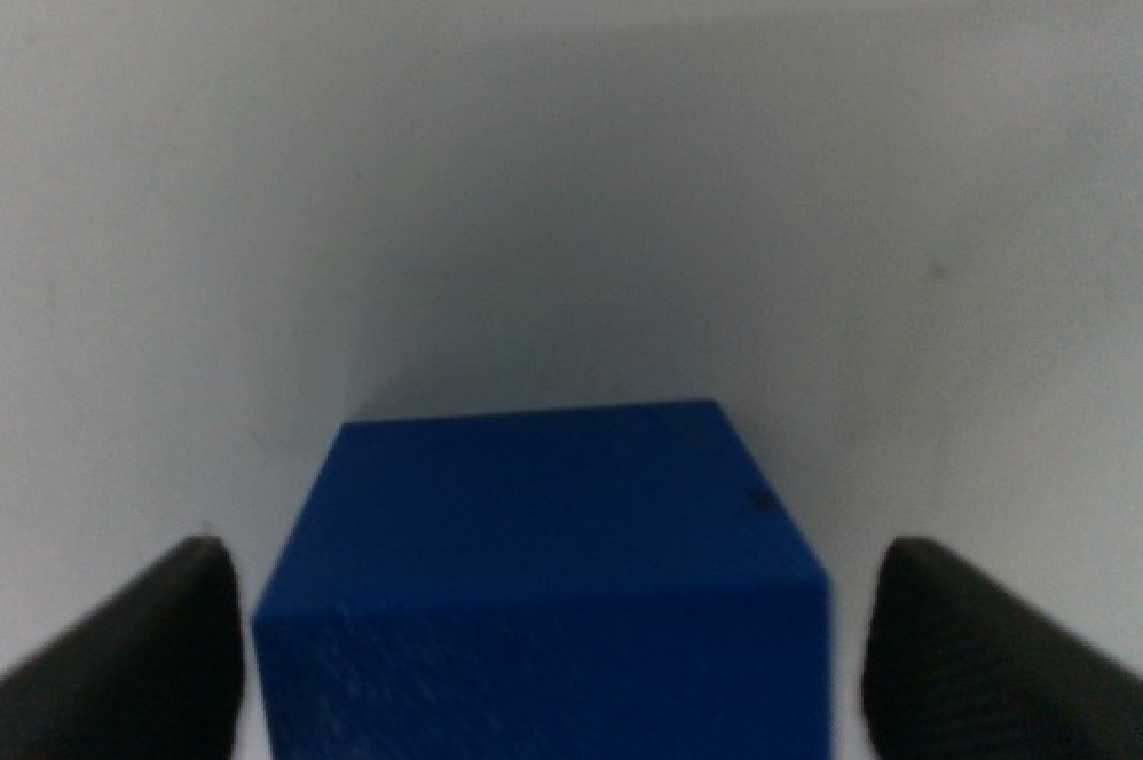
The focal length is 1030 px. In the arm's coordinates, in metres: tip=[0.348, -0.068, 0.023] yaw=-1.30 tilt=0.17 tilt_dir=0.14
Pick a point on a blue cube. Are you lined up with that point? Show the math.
Blue cube: at (544, 578)
Where the gripper would land: (545, 632)
Gap right in the picture: about -0.001 m
Gap up in the picture: about 0.013 m
Picture right, in the arm's axes = (cos(yaw), sin(yaw)) = (cos(-1.30), sin(-1.30)) = (0.267, -0.964)
Picture up, in the arm's axes = (-sin(yaw), cos(yaw)) = (0.964, 0.267)
Move = gap right * picture right + gap up * picture up = -0.001 * (0.267, -0.964) + 0.013 * (0.964, 0.267) = (0.012, 0.004) m
Goal = tip + move = (0.348, -0.068) + (0.012, 0.004) = (0.360, -0.064) m
Distance to move = sqrt(0.012^2 + 0.004^2) = 0.013 m
Lined up (within 0.02 m)? 0.013 < 0.02, so yes
